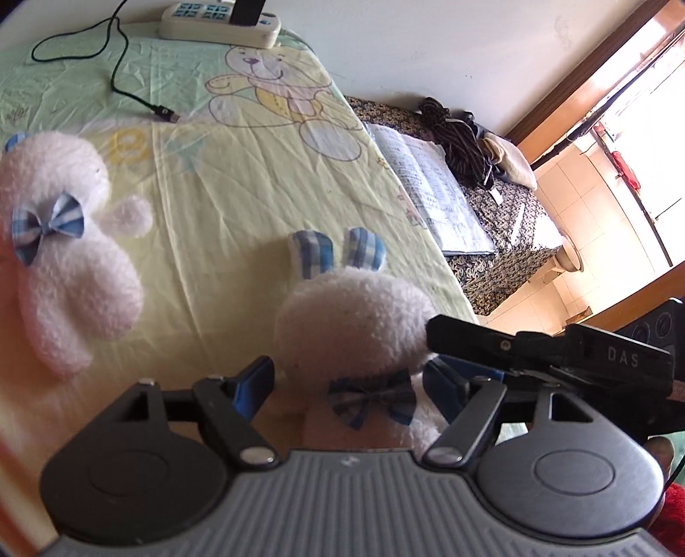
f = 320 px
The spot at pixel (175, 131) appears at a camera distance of 21.1 cm.
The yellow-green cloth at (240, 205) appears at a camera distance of 21.1 cm.
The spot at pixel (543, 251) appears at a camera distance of 80.0 cm.
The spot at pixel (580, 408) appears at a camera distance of 7.0 cm.
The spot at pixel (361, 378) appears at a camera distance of 13.9 cm.
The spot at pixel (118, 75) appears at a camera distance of 20.5 cm.
